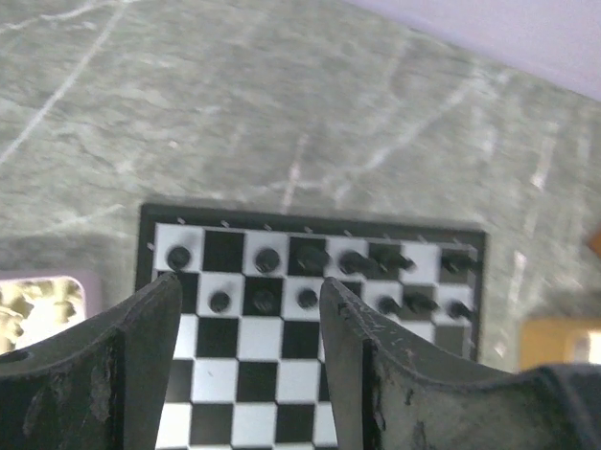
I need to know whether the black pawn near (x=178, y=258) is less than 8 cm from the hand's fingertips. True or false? false
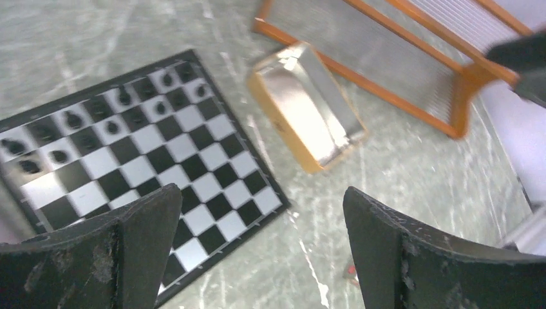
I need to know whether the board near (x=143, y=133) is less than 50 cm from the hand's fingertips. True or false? true
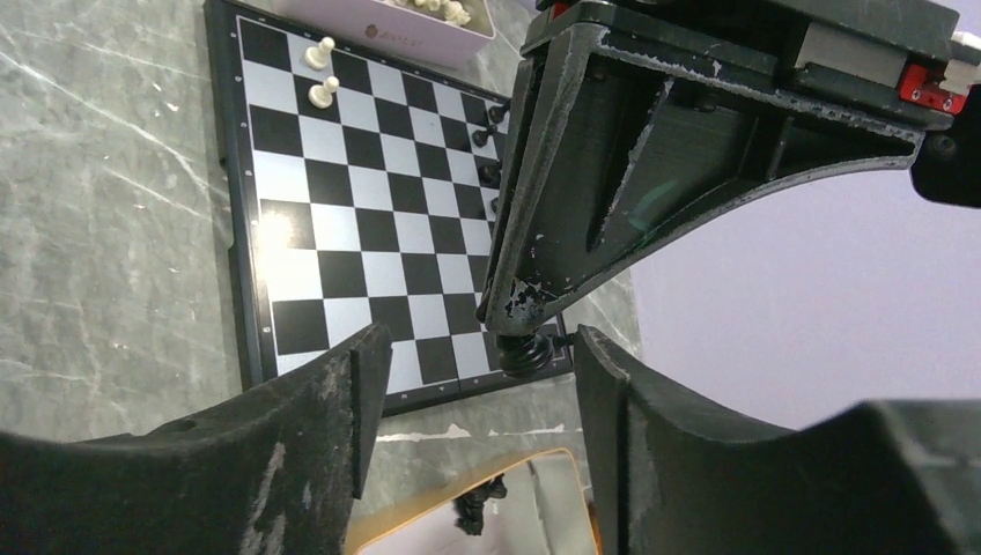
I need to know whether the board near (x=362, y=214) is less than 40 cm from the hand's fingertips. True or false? true
